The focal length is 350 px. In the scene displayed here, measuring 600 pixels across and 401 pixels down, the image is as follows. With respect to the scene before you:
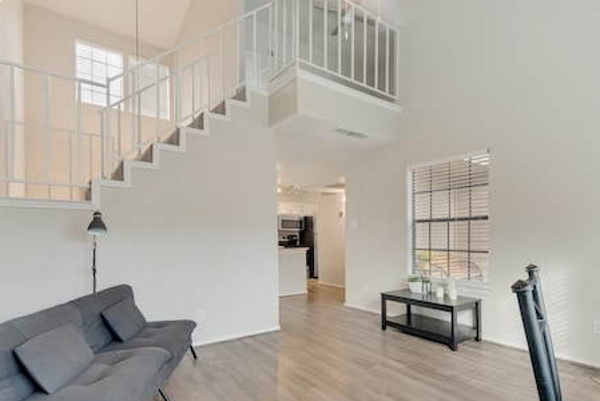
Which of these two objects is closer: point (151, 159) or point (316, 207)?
point (151, 159)

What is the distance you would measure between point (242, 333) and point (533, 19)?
441 centimetres

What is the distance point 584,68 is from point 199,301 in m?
4.27

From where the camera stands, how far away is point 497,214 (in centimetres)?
349

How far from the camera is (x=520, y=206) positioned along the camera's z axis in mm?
3281

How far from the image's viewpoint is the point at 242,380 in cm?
278

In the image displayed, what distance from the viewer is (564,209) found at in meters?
2.94

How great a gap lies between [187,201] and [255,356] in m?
1.74

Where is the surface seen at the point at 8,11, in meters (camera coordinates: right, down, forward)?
(-3.40, -2.19, 4.76)

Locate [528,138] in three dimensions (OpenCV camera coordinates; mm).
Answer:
(2246, -600, 3266)

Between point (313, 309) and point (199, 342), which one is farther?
point (313, 309)

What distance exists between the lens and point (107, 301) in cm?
286

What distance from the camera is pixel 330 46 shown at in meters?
6.86

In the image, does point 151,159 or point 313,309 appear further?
point 313,309

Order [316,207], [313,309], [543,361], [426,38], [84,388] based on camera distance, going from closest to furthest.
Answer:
1. [543,361]
2. [84,388]
3. [426,38]
4. [313,309]
5. [316,207]

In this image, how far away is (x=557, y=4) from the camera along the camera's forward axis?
10.3ft

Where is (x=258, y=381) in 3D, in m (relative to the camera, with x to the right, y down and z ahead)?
(-0.32, 1.47, 2.74)

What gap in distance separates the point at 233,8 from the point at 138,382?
4.54m

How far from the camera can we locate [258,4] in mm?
6113

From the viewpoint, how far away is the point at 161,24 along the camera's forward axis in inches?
281

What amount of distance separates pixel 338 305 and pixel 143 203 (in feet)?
11.1

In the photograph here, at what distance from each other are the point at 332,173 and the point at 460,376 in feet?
13.0

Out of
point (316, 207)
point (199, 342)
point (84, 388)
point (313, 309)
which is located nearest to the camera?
point (84, 388)
